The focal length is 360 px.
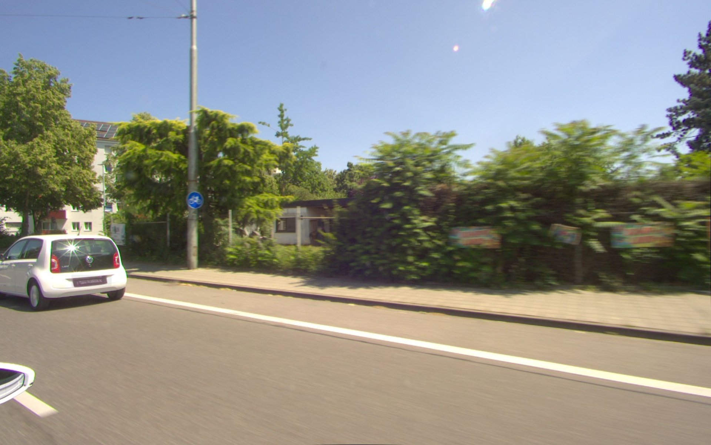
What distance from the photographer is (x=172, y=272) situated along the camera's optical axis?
41.8ft

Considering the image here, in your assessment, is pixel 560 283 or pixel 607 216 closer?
pixel 607 216

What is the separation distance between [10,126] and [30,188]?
7.16 metres

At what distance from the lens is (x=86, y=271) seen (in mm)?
7177

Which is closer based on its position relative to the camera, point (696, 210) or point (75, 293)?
point (75, 293)

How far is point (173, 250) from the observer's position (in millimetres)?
15414

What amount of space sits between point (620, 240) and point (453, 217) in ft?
12.3

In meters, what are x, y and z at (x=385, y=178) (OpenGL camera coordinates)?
(0.78, 1.27, -9.56)

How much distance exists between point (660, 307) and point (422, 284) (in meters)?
4.74

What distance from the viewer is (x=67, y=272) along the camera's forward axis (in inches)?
275

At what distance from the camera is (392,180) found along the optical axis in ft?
32.2

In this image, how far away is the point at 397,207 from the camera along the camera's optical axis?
9.67 meters

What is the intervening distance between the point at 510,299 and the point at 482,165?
397 cm

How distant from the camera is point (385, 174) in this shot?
9671 millimetres

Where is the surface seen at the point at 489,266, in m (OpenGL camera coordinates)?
(3.32, -0.88, -9.02)

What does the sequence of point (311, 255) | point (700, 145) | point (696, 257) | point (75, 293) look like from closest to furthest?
point (75, 293) < point (696, 257) < point (311, 255) < point (700, 145)

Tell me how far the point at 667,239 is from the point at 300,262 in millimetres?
9489

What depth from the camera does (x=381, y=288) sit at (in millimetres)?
9086

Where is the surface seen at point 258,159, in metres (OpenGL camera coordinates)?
(-3.98, 2.73, -14.83)

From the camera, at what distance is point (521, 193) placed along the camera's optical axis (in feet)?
29.6

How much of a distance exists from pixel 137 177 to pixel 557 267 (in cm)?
1674

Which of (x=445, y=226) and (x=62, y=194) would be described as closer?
(x=445, y=226)

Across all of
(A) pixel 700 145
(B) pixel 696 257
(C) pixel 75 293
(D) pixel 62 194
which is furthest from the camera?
(D) pixel 62 194
